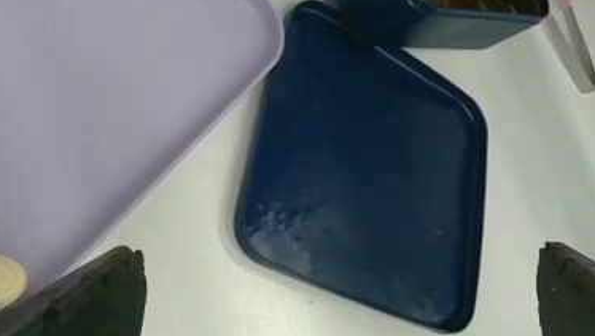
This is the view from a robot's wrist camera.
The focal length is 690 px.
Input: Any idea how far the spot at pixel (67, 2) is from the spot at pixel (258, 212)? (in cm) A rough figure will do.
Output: 15
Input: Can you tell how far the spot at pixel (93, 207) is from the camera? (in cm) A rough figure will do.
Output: 34
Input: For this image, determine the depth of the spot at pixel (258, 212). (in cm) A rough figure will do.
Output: 40
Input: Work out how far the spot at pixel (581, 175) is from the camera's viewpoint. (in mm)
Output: 601
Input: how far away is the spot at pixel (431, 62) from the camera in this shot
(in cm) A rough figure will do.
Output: 52
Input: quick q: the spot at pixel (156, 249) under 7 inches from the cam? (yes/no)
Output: No.
